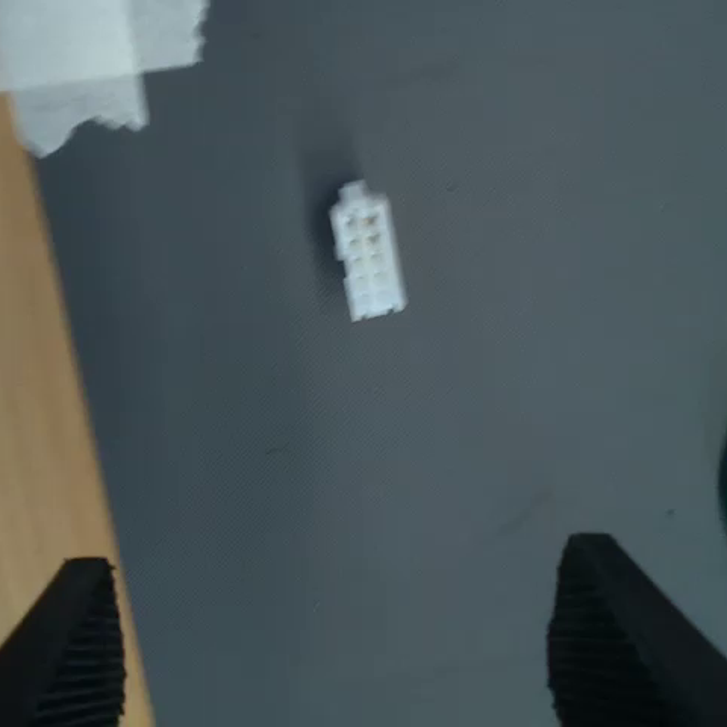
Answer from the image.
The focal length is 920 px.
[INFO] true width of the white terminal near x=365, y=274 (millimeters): 14
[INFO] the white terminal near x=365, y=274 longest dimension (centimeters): 3
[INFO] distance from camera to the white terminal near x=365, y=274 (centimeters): 21
